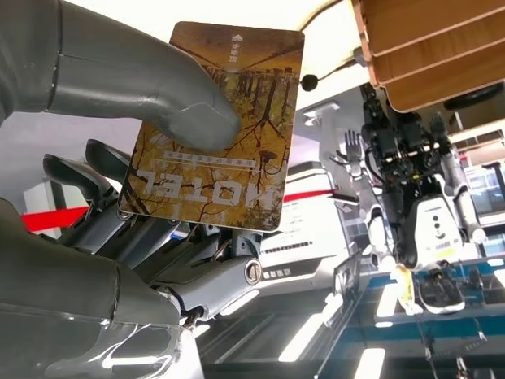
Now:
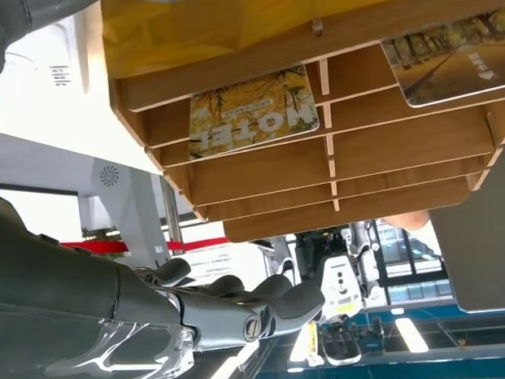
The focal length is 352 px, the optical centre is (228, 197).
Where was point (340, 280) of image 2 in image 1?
[436, 224]
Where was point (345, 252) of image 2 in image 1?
[439, 194]
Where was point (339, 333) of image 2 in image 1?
[438, 280]
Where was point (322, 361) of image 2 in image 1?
[420, 309]
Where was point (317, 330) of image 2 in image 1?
[413, 278]
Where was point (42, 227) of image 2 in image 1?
hidden
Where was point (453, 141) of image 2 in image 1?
out of view
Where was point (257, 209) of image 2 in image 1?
[442, 54]
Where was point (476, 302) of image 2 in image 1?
out of view
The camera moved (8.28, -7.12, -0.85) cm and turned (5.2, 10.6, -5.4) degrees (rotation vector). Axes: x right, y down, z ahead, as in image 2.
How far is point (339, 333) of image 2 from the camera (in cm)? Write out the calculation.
Match in image 1: (438, 280)
Lens distortion: small
Without the rotation = (438, 280) rotated by (-5.2, -10.6, 5.4) degrees = (353, 322)
Shift in x = 353 - 339 = 14 px
Pixels from centre = 353 - 228 = 125 px
Depth = (focal length * move right - pixels from centre * move ahead) / shift = (352 * 8.28 - 125 * (-0.85)) / 14 = (2914.56 - (-106.25)) / 14 = 3020.81 / 14 = 215.8 cm
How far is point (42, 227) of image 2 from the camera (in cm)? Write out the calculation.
Match in image 1: hidden, so can't triangulate
Depth by eye ~ 338.3 cm
